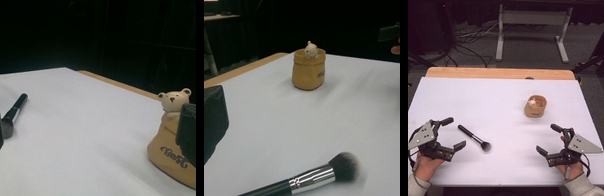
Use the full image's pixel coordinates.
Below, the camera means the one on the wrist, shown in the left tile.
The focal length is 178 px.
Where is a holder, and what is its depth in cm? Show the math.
Location: (178, 159)
Edges: (162, 92), (182, 183)
Apparent size = sqrt((182 - 162)**2 + (183 - 92)**2) = 93 px
Actual size ~ 11.0 cm
Distance from the camera = focal length * actual size / apparent size = 178 * 11.0 / 93 = 21.1 cm
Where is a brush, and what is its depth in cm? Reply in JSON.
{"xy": [13, 114], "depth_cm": 31.5}
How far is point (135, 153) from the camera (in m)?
0.26
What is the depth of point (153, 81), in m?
1.56
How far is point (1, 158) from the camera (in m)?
0.23
